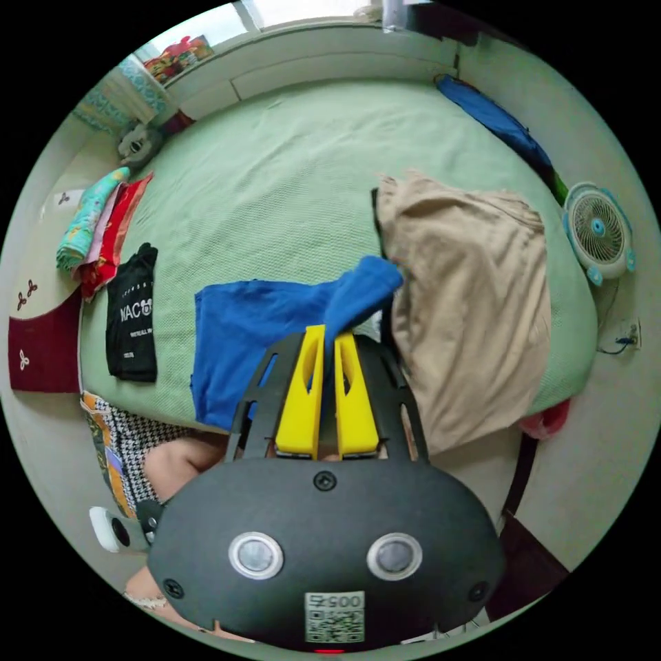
Find the distance between the spot at (x=481, y=300) and the camera. 18.5 cm
Depth of the spot at (x=487, y=295) from the viewer? 18.3 cm
How distant is the spot at (x=481, y=300) from the spot at (x=487, y=295)? 1.1 cm
Less than 30 cm between the lens and the spot at (x=423, y=204)? (yes/no) yes
From this vantage point, how far off is the spot at (x=441, y=390)? 19.5 cm
